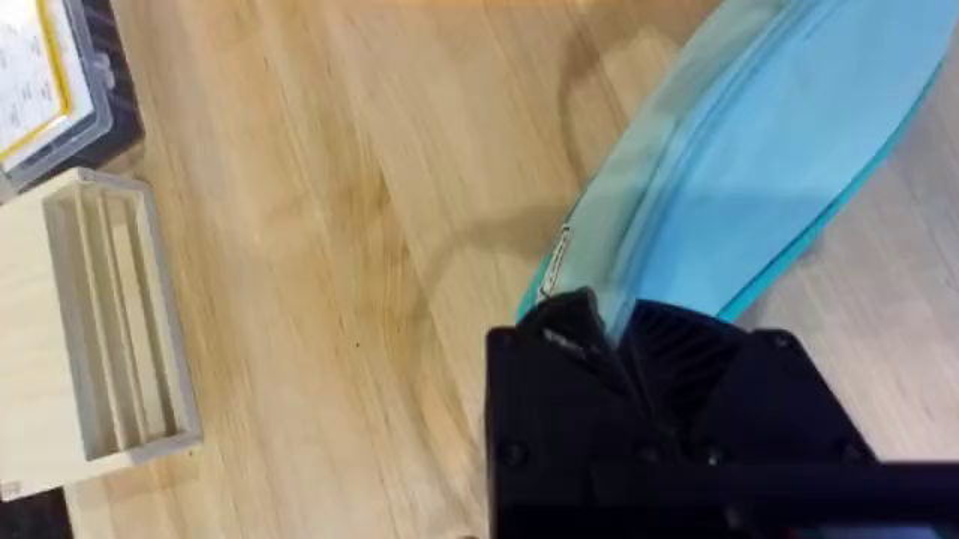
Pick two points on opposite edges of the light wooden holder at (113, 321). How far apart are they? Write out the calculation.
Physical size: about 18.5 cm
Edges: (43, 185), (104, 474)
Apparent size = sqrt((104 - 43)^2 + (474 - 185)^2) = 295 px
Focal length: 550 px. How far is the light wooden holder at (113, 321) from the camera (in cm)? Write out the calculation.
Depth = focal length * physical size / apparent size = 550 * 18.5 / 295 = 34.5 cm
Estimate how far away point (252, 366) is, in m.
0.346
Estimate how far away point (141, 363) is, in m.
0.339
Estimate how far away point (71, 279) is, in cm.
34.0
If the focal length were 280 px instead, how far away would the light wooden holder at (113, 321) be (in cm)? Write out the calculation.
Depth = focal length * physical size / apparent size = 280 * 18.5 / 295 = 17.6 cm
